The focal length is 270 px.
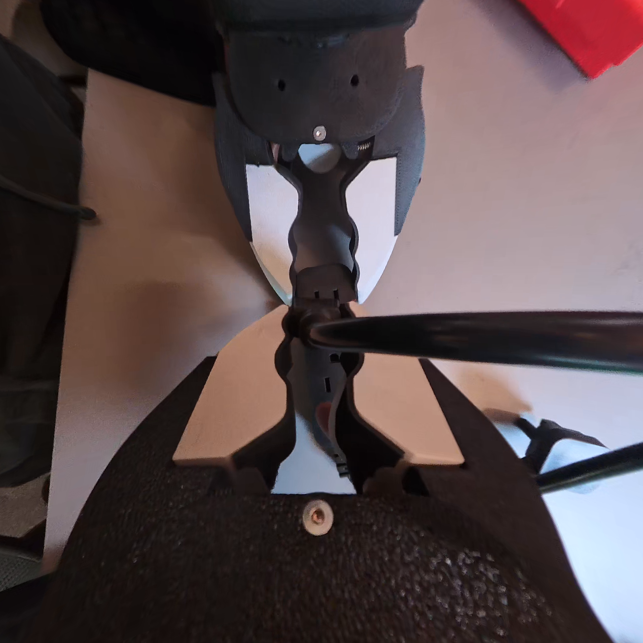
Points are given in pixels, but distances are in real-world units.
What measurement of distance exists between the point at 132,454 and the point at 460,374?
20.2cm

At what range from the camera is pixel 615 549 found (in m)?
0.191

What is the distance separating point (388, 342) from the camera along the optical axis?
0.055m

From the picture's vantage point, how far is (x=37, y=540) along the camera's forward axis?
0.248 metres

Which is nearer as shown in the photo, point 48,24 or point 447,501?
point 447,501

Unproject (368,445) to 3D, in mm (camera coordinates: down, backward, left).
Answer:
(32, -70, -12)

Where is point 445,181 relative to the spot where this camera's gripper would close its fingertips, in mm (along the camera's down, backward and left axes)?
(-103, -69, -99)

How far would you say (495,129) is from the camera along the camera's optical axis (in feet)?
0.713

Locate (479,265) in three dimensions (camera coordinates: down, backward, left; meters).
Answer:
(-0.043, -0.208, -0.122)

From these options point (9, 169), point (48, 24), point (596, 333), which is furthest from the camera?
point (48, 24)

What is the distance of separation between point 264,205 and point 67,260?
17.1 centimetres

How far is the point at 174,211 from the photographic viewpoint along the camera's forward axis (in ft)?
0.688

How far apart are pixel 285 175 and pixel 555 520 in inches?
11.34

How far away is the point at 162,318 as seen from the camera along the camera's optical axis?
0.203 meters

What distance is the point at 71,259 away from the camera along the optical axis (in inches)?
8.09

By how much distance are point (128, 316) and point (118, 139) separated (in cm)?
14.2

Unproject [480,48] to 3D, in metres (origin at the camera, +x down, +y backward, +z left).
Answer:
(-0.226, -0.223, -0.131)

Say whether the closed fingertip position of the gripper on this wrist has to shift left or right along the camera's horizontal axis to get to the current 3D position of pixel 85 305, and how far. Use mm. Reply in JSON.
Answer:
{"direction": "left", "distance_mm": 177}

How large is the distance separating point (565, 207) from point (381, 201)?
0.577 ft

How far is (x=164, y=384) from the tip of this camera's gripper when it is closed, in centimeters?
13.8

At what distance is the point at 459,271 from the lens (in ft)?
0.681

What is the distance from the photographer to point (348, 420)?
0.075 m

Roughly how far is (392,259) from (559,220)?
0.136 m

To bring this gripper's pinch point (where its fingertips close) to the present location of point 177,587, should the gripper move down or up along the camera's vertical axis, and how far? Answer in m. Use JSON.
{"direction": "down", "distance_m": 0.049}

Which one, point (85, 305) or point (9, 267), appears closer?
point (9, 267)

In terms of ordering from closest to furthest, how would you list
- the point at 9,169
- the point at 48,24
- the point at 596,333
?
the point at 596,333
the point at 9,169
the point at 48,24

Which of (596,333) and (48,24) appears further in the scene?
(48,24)
